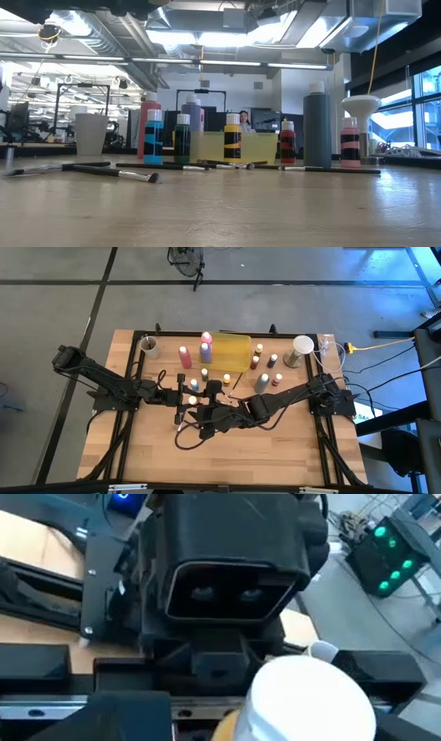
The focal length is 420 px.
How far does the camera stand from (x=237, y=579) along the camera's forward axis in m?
0.142

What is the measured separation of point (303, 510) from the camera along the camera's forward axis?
160 millimetres

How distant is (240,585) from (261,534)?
0.018 m

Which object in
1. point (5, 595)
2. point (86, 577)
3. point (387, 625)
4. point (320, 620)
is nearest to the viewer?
point (5, 595)

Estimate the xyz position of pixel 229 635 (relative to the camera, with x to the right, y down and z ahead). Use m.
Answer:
(0.004, 0.007, 0.171)

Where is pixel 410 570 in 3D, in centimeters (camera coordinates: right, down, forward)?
(150.8, -37.2, 344.3)

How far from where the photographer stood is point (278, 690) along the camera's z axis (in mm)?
83

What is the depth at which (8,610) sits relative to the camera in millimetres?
455

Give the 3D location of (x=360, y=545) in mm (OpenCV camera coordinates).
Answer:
(1195, -610, 3699)

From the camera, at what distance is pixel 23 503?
5.700 feet

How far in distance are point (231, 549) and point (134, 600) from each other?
0.375 metres

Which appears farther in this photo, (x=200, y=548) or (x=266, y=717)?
(x=200, y=548)

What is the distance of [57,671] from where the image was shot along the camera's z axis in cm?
14.5

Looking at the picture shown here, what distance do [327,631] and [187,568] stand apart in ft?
8.694

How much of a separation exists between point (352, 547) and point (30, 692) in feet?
13.040

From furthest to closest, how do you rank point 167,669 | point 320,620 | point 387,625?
point 387,625 → point 320,620 → point 167,669

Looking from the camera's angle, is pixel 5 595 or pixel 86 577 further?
pixel 86 577

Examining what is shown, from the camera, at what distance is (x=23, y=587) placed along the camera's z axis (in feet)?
1.481

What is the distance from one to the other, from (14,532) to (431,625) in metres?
3.875

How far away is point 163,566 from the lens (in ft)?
0.456

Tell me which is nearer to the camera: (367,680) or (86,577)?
(367,680)

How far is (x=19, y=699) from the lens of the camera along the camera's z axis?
0.152 m

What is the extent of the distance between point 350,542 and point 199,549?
4.015 metres
